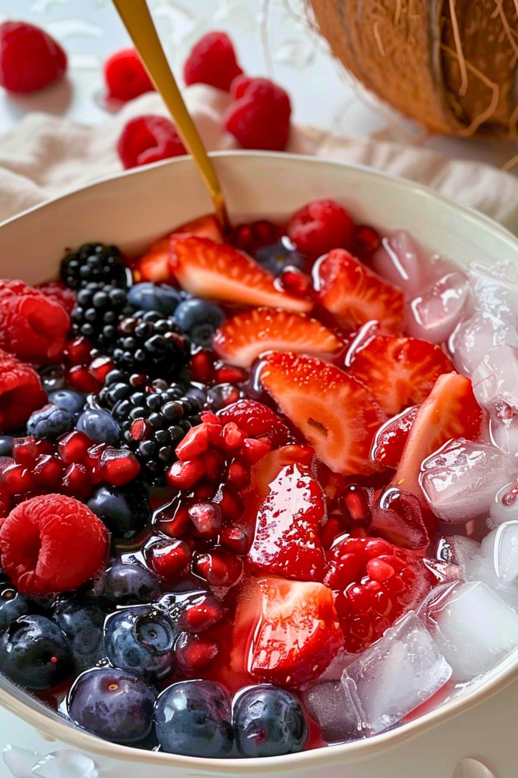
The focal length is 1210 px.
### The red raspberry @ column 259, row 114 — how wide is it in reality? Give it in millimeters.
I'd estimate 18 millimeters.

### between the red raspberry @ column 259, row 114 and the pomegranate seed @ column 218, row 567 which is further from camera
The red raspberry is the more distant one.

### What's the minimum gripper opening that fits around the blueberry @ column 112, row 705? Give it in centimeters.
Something like 1.6 centimeters.

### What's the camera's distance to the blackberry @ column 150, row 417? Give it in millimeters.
Estimated at 244 millimeters.

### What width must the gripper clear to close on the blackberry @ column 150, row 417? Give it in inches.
About 0.7 inches.

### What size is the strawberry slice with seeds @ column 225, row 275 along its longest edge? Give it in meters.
Probably 0.035 meters.

